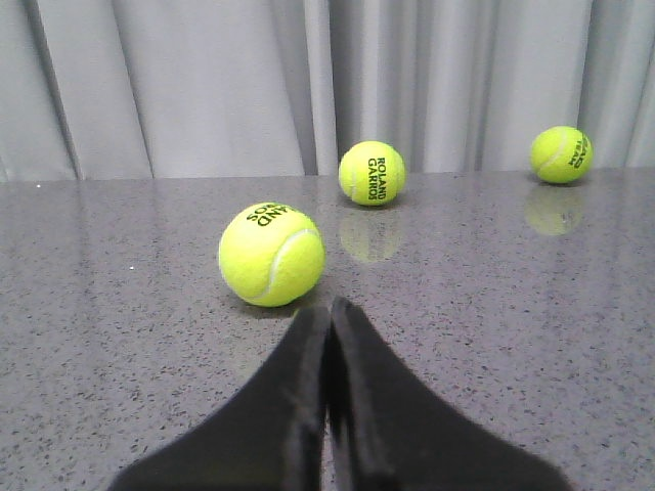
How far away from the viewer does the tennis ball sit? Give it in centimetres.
Somewhere near 30.2 centimeters.
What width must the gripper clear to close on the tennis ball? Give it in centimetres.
Close to 6.8 centimeters.
